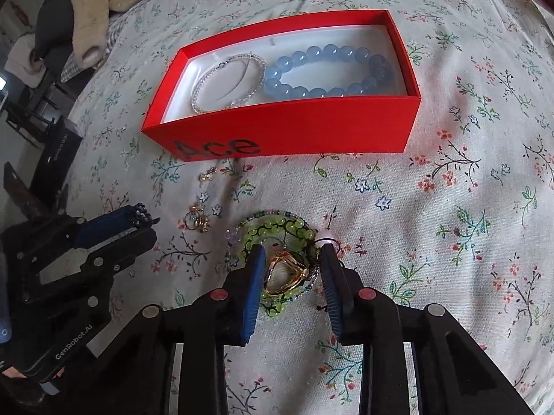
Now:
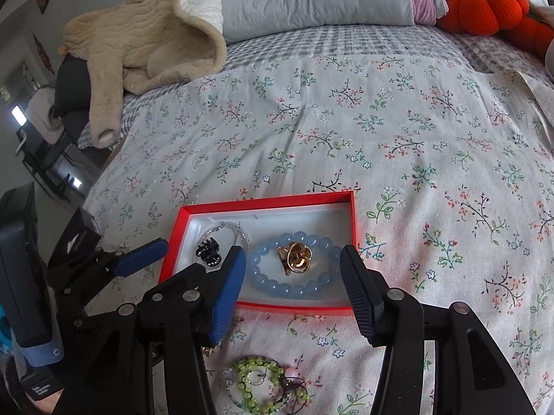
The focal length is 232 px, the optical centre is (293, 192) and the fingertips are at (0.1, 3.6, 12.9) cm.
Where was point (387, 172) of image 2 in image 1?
[409, 29]
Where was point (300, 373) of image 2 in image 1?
[334, 235]
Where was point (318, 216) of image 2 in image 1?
[349, 33]
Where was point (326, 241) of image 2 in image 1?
[364, 51]
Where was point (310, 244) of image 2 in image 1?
[345, 57]
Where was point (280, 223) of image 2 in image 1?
[304, 43]
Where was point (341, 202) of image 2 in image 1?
[374, 24]
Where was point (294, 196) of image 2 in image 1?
[319, 14]
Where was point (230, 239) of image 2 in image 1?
[239, 73]
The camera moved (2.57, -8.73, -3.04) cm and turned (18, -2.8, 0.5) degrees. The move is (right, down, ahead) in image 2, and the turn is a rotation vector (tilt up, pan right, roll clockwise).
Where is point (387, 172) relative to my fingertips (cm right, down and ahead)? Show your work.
Match in image 1: (409, 29)
Lens distortion: too large to triangulate
Depth by eye: about 24.5 cm
Right of the camera: about 10.5 cm
Down from the camera: about -2.2 cm
Offset = (right, down, depth) - fingertips = (10.5, -2.2, 24.5) - (0.1, 3.6, 12.9) = (10.4, -5.8, 11.6) cm
Is that point where the fingertips would close? no
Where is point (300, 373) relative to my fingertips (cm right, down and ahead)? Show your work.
Match in image 1: (334, 235)
Lens distortion: too large to triangulate
Depth by eye: about 15.4 cm
Right of the camera: about 0.6 cm
Down from the camera: about 15.6 cm
Offset = (right, down, depth) - fingertips = (0.6, 15.6, 15.4) - (0.1, 3.6, 12.9) = (0.5, 12.0, 2.5) cm
Is that point where the fingertips would close? no
